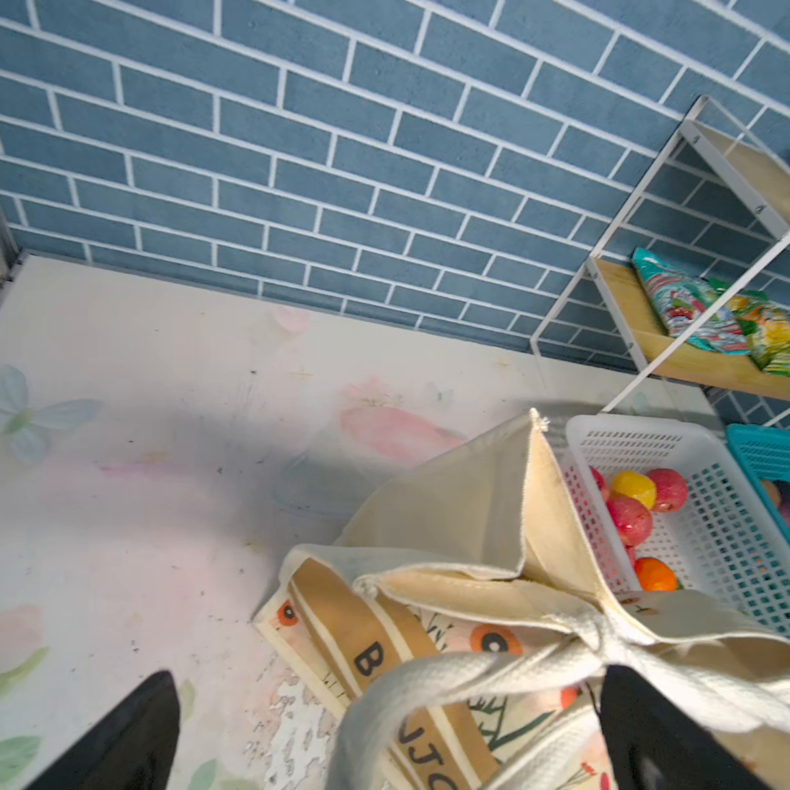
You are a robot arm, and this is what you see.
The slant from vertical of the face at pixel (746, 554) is 12°.
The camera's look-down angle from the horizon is 47°.
